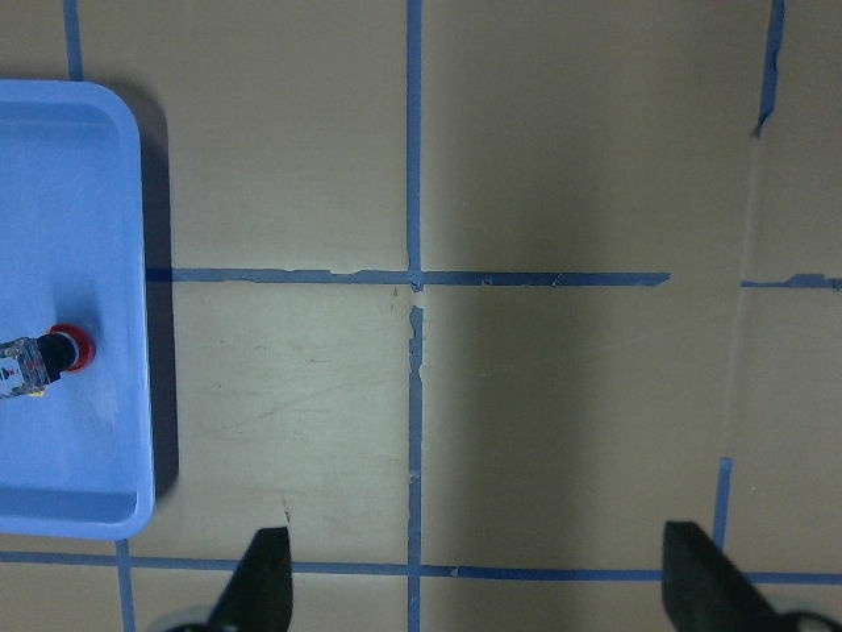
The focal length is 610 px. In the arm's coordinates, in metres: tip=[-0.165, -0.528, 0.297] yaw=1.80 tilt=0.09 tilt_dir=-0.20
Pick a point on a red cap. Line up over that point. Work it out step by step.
Red cap: pixel (83, 341)
Spot straight below the gripper: (455, 321)
Offset right in the image: about -0.280 m
Offset up in the image: about -0.014 m
Image right, in the arm's axes = (cos(yaw), sin(yaw)) = (cos(1.80), sin(1.80)) = (-0.227, 0.974)
Image up, in the arm's axes = (-sin(yaw), cos(yaw)) = (-0.974, -0.227)
Move = offset right * image right + offset up * image up = -0.280 * (-0.227, 0.974) + (-0.014) * (-0.974, -0.227) = (0.077, -0.270) m
New position = tip + move = (-0.165, -0.528) + (0.077, -0.270) = (-0.088, -0.798) m
Distance to move = sqrt(0.077^2 + (-0.270)^2) = 0.281 m
Lined up before the move (within 0.02 m)? 0.281 >= 0.02, so no
